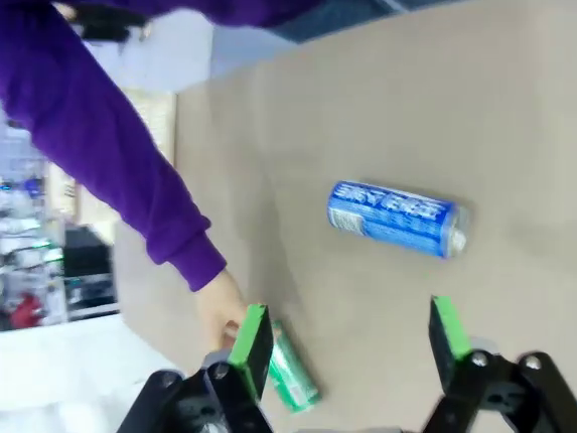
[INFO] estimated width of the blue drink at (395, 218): 4.7cm
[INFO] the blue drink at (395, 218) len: 13.7cm
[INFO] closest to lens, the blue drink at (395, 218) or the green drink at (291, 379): The blue drink
